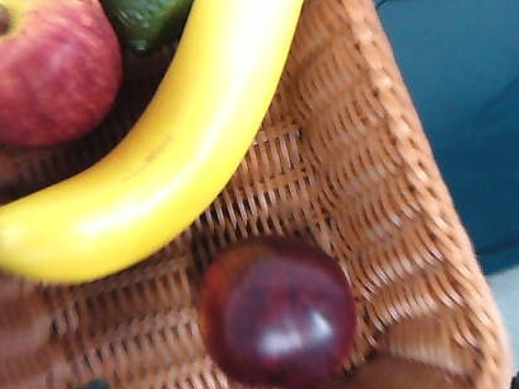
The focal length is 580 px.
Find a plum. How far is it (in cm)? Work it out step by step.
Pixel: (275, 312)
Edges: (199, 311), (356, 311)
Span in pixels = 356 − 199 = 157 px
Physical span ≈ 5.9 cm
Depth = focal length × physical span ÷ span in pixels = 580 × 5.9 ÷ 157 = 21.8 cm
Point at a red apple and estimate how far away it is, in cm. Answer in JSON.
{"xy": [10, 43], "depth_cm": 19.7}
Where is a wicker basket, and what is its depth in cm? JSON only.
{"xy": [430, 253], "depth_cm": 23.2}
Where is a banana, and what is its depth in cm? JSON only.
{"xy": [149, 165], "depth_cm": 22.1}
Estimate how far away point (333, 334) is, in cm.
20.8
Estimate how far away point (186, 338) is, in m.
0.25
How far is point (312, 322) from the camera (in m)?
0.20
